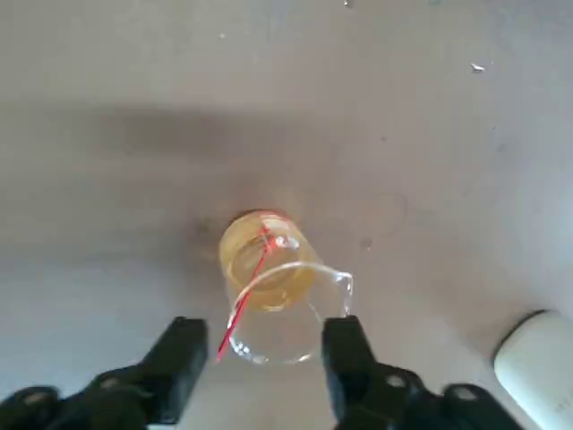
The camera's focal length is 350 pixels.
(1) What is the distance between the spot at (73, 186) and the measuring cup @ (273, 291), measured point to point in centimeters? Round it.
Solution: 16
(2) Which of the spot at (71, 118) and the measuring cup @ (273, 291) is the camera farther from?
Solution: measuring cup @ (273, 291)
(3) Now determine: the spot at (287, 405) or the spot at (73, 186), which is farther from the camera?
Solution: spot at (287, 405)
